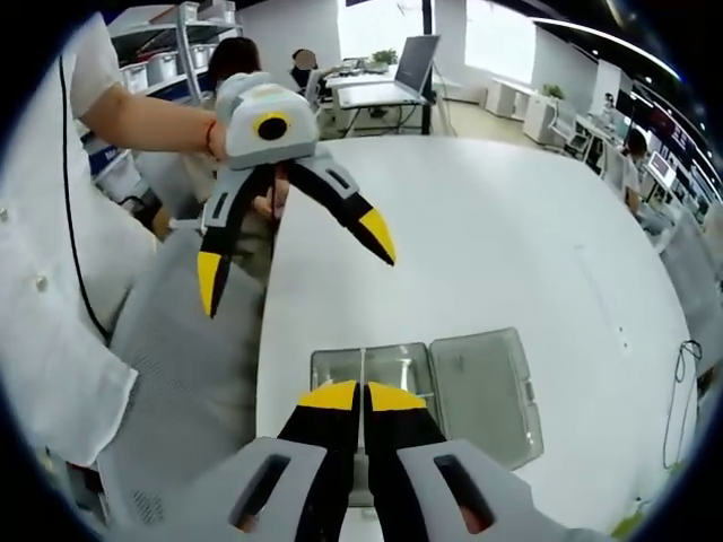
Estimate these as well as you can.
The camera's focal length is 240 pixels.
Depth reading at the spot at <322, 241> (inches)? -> 14.8
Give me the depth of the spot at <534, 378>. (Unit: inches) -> 8.7
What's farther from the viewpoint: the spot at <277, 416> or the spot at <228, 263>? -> spot at <277, 416>
